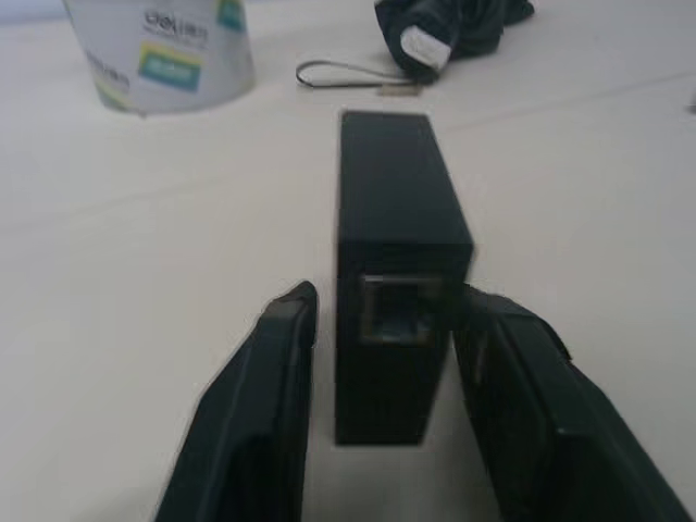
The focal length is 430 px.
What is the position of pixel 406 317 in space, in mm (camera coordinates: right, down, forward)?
(10, 10, 76)

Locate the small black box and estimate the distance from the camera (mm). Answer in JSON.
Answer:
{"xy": [397, 218], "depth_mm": 76}

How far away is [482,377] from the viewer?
82 mm

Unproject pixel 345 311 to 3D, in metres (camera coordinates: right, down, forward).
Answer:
(-0.001, 0.009, 0.076)

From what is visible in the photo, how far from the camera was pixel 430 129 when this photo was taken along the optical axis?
104 millimetres

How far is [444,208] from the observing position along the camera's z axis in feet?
0.26

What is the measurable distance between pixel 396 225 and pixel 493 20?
292 millimetres

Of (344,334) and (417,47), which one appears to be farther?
(417,47)

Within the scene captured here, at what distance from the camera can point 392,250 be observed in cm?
7.1

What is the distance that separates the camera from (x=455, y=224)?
7.4cm

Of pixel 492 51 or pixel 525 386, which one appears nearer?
pixel 525 386

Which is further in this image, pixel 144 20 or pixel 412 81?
pixel 412 81

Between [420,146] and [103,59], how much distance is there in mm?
223

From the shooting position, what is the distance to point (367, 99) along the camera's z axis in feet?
0.88

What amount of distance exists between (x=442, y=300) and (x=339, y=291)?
0.02m

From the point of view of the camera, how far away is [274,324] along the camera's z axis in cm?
8.0

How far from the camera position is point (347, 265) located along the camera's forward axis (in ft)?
0.24
